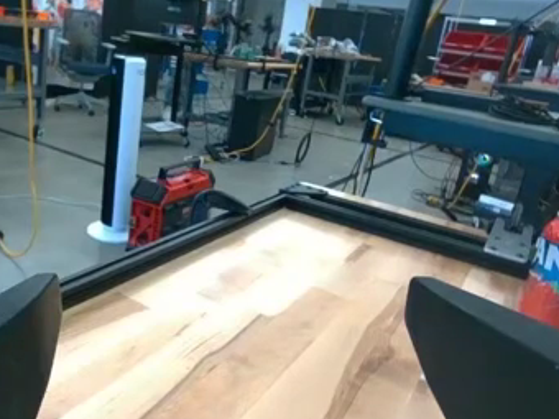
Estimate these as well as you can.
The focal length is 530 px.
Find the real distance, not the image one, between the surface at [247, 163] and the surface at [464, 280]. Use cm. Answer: Estimated: 351 centimeters.
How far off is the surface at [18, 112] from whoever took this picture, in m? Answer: About 4.44 meters.
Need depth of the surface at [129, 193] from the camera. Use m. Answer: Roughly 2.61 meters.
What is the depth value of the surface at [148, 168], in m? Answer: About 3.55 meters.
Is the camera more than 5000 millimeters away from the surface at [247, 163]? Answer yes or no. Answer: No.
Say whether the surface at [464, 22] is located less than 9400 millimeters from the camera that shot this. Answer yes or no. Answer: Yes.
